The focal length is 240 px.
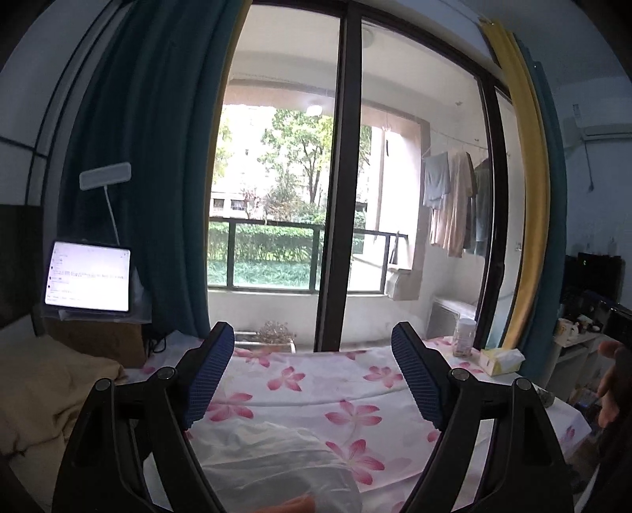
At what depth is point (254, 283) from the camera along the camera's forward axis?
209.9 centimetres

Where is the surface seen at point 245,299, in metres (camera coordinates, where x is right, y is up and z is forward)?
(-0.589, -0.353, 2.032)

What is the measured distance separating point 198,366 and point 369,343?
2.43 metres

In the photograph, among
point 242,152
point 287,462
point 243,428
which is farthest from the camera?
point 242,152

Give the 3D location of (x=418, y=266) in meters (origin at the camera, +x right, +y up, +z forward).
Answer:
(1.042, -0.074, 2.282)

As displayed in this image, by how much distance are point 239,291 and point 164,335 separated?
1.49 m

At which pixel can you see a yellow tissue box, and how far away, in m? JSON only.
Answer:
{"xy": [501, 361], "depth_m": 0.466}

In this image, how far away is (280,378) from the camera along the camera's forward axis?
52.5 centimetres

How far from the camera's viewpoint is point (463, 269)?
224.4 centimetres

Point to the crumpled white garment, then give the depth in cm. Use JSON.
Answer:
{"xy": [273, 465], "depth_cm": 19.9}

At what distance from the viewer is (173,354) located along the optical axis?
496 mm

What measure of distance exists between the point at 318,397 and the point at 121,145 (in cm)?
76.8

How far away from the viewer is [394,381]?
524 mm

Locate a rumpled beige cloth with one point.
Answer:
[43,399]

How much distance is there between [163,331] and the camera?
567 millimetres

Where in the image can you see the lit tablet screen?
[88,278]

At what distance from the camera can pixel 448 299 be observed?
2200mm

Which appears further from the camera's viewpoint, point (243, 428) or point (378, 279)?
point (378, 279)

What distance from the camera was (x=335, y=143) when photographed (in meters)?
0.71

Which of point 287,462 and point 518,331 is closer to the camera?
point 287,462

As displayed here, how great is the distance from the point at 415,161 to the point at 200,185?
87.23 inches
